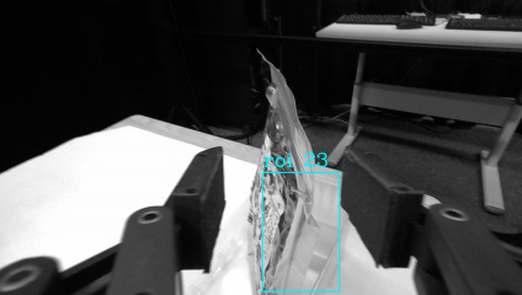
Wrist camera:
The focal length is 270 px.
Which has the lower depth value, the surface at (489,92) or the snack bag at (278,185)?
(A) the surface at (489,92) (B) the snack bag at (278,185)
B
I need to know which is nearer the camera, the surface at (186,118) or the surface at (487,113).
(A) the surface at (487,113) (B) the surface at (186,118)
A
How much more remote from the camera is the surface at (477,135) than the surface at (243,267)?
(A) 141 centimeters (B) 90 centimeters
A
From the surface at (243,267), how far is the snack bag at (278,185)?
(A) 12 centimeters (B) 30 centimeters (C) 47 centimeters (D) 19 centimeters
D
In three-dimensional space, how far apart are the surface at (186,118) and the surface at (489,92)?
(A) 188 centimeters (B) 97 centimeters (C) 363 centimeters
A
